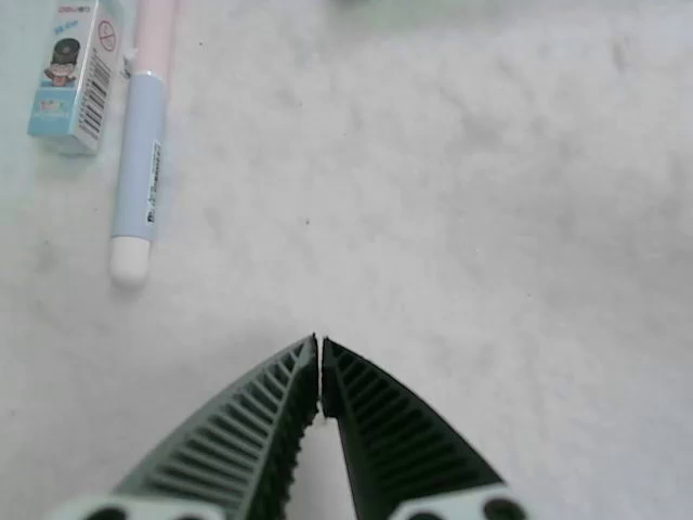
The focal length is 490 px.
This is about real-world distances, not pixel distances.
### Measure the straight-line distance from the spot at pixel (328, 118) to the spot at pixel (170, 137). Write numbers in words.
Seven centimetres

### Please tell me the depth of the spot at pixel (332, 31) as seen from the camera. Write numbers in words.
Twenty-one centimetres

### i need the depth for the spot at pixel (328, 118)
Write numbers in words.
Twenty centimetres

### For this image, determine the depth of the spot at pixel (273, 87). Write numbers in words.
Twenty-one centimetres

